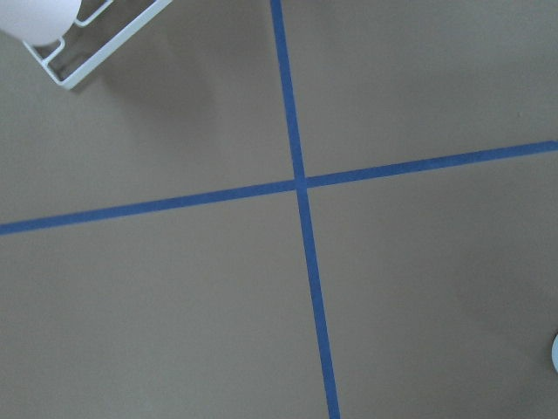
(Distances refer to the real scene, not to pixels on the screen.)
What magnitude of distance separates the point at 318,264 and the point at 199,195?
0.13 metres

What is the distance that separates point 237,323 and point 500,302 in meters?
0.24

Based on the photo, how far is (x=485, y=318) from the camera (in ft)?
1.20

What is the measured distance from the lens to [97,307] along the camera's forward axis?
0.38 metres

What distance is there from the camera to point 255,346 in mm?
374

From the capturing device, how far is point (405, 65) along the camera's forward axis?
0.38 meters

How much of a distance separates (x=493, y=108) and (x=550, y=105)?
52 mm

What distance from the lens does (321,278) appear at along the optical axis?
37.4 centimetres

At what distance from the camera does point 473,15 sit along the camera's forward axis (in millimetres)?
379

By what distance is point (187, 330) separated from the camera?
37.7 centimetres

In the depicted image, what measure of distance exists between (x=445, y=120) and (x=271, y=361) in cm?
27.5

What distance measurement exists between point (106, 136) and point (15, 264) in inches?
5.91

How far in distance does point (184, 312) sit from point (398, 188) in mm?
229

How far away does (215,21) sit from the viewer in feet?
1.27

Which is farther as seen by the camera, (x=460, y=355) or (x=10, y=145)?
(x=10, y=145)

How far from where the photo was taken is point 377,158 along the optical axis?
377 mm

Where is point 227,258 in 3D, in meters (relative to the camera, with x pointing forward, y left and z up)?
(0.379, 0.049, -0.044)

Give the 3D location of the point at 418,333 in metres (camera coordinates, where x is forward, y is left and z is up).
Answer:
(0.368, -0.126, -0.110)

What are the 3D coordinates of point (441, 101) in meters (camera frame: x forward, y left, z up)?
(0.377, -0.151, 0.102)
